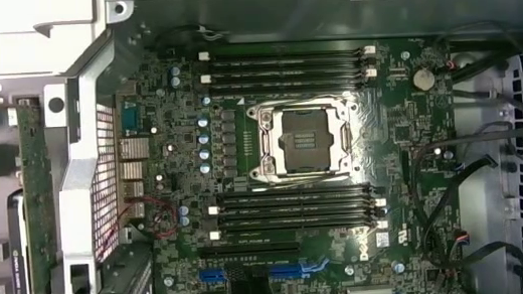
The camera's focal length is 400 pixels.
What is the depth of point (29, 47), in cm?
37.7
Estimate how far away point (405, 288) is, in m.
0.362
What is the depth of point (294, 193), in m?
0.360
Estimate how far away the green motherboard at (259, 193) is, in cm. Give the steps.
True span: about 25.5 cm
Endpoints: (125, 197), (408, 189)
Span in pixels = sqrt((408 - 125)^2 + (197 - 189)^2) = 283 px
Depth = focal length * true span / span in pixels = 400 * 25.5 / 283 = 36.0 cm
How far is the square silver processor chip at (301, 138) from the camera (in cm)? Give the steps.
True span: about 8.4 cm
Endpoints: (259, 143), (350, 134)
Span in pixels = sqrt((350 - 259)^2 + (143 - 134)^2) = 91 px
Depth = focal length * true span / span in pixels = 400 * 8.4 / 91 = 36.9 cm
